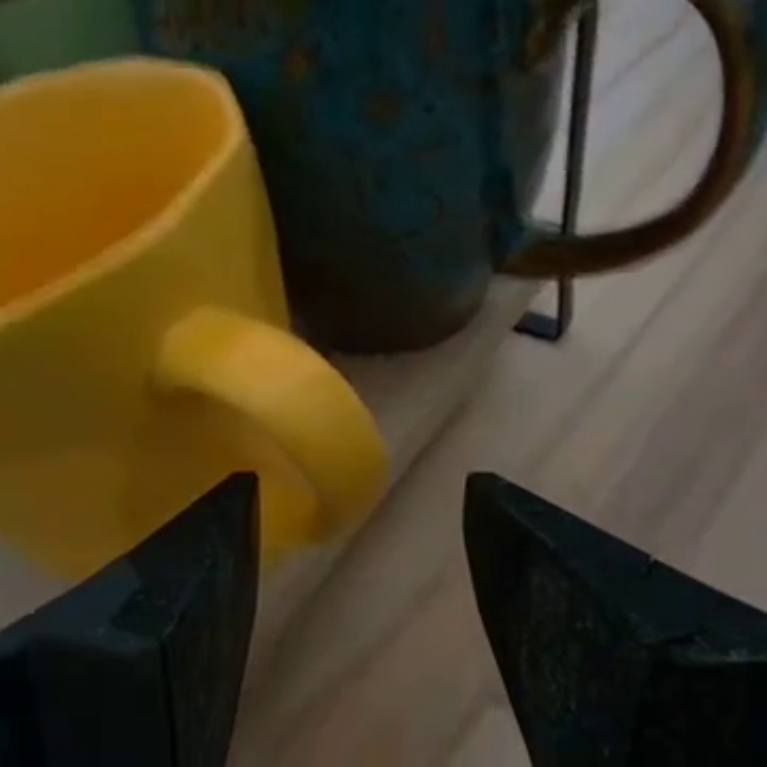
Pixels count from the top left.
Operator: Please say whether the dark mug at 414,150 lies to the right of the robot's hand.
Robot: Yes
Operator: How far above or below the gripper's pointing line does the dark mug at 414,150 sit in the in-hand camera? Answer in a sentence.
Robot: In the end effector frame, the vertical misalignment between the approach axis and the dark mug at 414,150 is 5 cm up.
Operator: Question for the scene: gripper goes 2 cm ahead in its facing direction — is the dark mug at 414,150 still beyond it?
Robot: Yes
